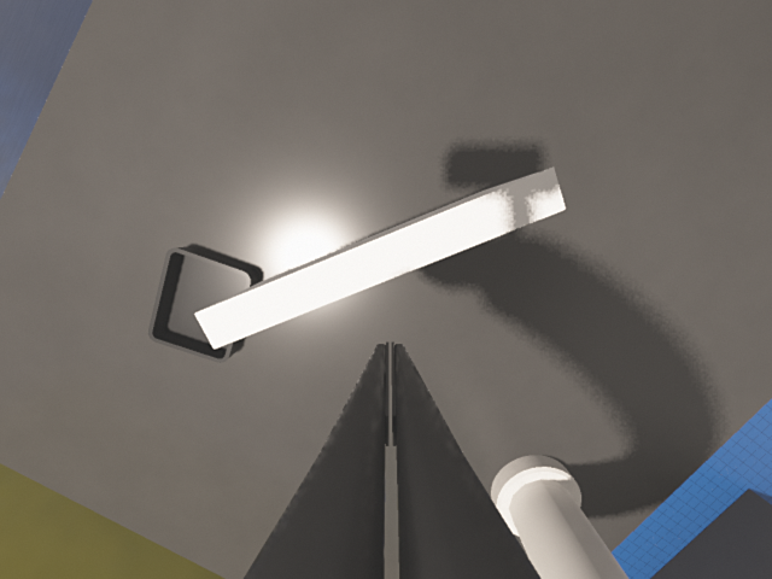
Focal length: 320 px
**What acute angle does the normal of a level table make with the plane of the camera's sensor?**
About 78°.

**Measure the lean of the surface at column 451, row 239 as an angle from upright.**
About 90°.

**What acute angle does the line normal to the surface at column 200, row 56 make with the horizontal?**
About 90°.

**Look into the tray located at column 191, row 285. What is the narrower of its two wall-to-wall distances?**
About 6.7 centimetres.

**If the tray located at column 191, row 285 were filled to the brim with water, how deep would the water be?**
About 1.8 centimetres.

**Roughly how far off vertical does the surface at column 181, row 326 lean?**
About 90°.

